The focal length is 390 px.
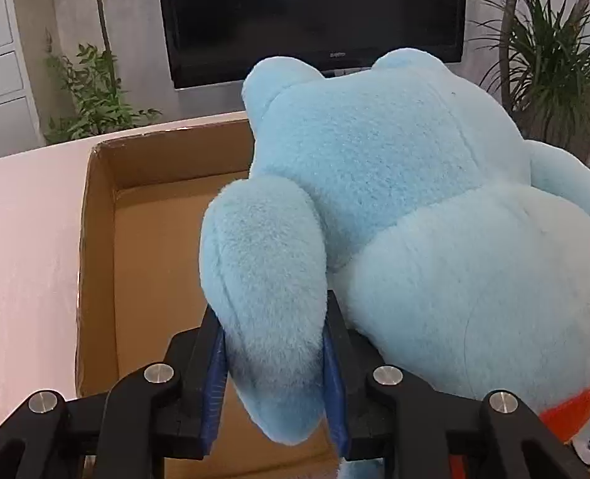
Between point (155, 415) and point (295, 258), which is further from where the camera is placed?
point (295, 258)

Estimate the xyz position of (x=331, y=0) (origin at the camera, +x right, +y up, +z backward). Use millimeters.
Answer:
(127, 745, -1042)

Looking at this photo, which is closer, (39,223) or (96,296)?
(96,296)

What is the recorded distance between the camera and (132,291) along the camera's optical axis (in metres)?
0.377

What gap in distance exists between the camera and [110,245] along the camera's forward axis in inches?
15.76

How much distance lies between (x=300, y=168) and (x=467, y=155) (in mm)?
59

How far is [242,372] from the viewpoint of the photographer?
0.095 metres

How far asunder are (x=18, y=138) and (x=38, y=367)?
87.6 centimetres

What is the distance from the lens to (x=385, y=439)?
6.5cm

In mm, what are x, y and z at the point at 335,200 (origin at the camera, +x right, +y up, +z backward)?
(13, 12, -120)

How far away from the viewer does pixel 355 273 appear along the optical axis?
11.3cm

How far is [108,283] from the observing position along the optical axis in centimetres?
36.8

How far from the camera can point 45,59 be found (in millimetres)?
910

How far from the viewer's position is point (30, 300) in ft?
1.394

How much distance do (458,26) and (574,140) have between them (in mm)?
639

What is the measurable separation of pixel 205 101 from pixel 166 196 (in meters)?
1.045

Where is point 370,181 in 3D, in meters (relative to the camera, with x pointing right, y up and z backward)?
(0.024, 0.018, -0.119)

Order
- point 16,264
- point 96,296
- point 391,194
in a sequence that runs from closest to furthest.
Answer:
point 391,194
point 96,296
point 16,264

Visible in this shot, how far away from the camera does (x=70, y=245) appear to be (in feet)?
1.690

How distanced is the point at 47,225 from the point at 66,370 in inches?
12.22

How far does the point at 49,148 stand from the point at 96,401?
95.9cm

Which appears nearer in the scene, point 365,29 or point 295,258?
point 295,258

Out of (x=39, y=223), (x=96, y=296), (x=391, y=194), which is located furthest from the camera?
(x=39, y=223)
